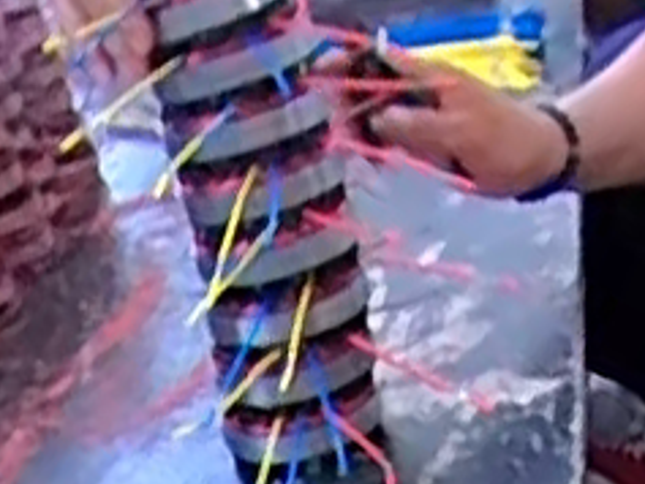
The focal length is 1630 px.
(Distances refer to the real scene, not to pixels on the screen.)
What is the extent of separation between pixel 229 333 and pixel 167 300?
0.983 ft

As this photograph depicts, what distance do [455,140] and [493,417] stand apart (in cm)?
17.0

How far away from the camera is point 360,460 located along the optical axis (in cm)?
79.6

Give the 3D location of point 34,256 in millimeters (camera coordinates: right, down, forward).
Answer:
(-217, 11, 1217)

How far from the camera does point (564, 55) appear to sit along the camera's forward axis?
4.944 ft

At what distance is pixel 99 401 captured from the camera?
3.261 feet

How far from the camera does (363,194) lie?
1.092 metres

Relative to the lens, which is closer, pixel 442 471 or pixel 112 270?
pixel 442 471

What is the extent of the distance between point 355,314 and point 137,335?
27.3cm

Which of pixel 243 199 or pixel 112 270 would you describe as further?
pixel 112 270

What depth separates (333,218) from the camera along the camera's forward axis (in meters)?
0.811

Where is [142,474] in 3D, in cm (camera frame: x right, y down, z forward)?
(-9.9, 12.8, 89.4)

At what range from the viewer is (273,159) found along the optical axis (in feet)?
2.668

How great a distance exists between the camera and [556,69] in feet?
4.839

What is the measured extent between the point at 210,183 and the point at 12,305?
0.386 m

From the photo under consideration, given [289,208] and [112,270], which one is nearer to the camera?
[289,208]

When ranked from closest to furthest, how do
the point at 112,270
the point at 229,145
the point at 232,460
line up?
1. the point at 229,145
2. the point at 232,460
3. the point at 112,270

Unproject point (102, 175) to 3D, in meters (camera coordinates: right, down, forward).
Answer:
(-0.192, -0.058, 1.410)

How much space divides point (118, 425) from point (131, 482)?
0.078 m

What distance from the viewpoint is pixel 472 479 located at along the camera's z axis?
2.665 feet

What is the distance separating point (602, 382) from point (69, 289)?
0.509 m

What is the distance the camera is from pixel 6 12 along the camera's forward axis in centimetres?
127.1

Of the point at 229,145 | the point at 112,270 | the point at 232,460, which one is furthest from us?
the point at 112,270
